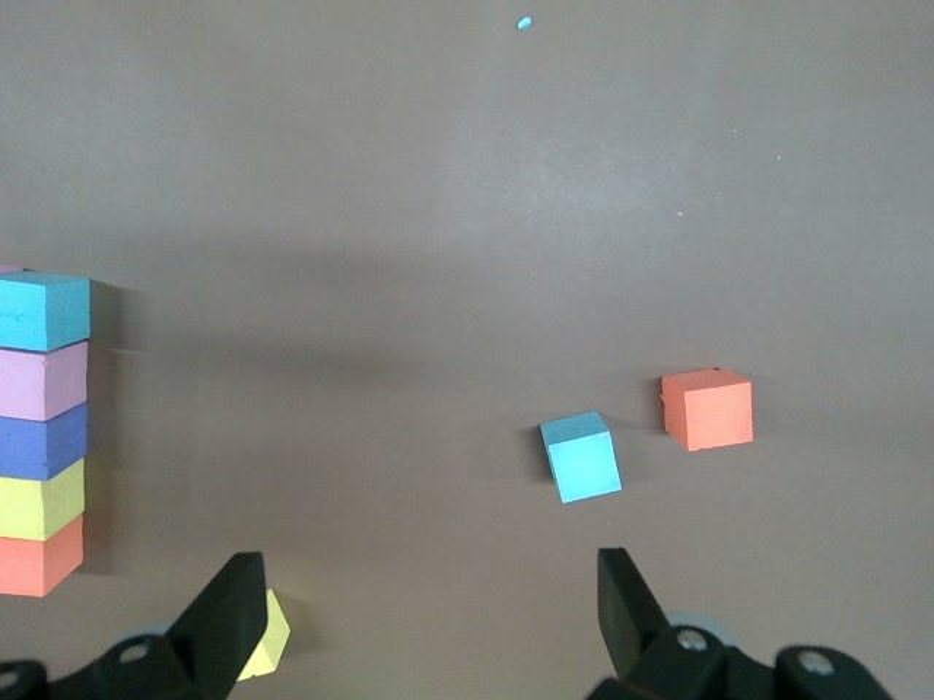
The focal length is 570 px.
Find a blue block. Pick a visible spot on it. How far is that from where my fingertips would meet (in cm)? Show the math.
Where the fingertips would meet: pixel (433, 557), depth ≈ 16.4 cm
Blue block: pixel (578, 444), depth ≈ 52.1 cm
Ahead = object depth − fingertip depth = 52.1 − 16.4 = 35.7 cm
Right of the fingertips ≈ 11.1 cm
Down from the fingertips ≈ 2.5 cm
Total distance = √(ahead² + right² + down²) = √(35.7² + 11.1² + 2.5²) = 37.5 cm
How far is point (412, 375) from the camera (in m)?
0.564
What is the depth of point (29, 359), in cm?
49.4
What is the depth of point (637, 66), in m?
0.505
